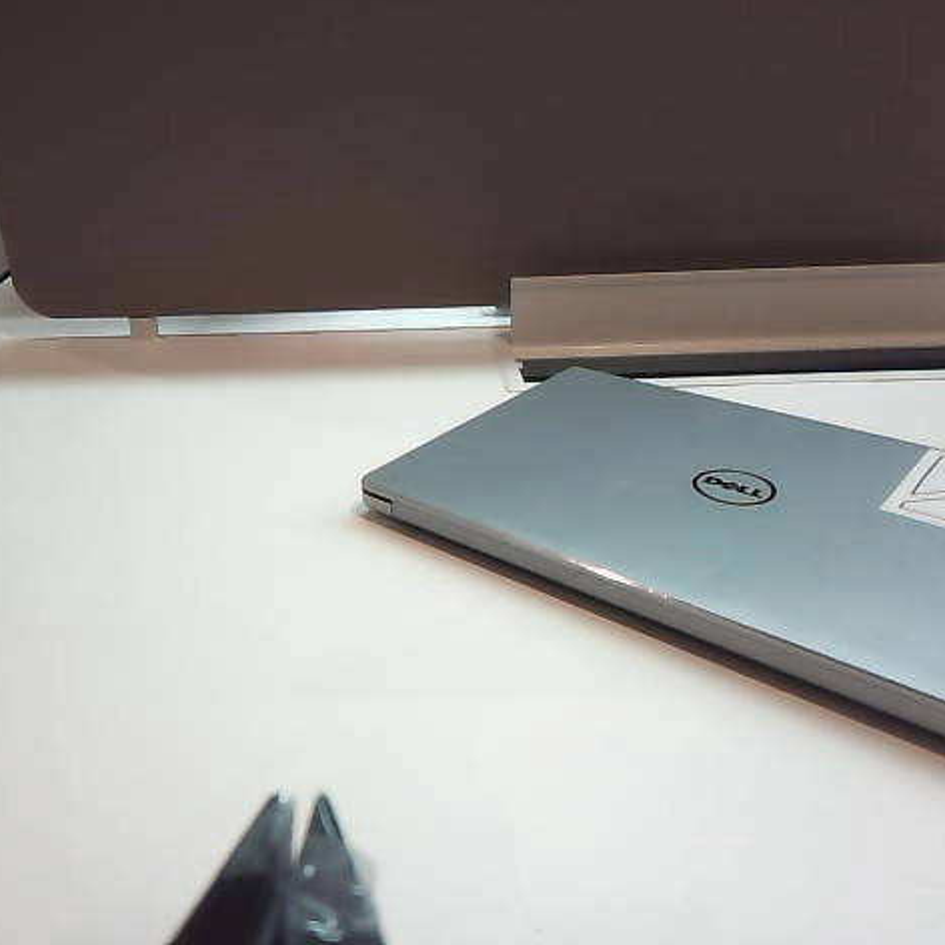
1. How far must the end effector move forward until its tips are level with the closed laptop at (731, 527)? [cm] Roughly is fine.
30 centimetres
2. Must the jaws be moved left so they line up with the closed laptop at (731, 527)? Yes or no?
No
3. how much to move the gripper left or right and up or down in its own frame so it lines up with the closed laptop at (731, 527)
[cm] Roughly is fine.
Right by 17 centimetres, then down by 16 centimetres
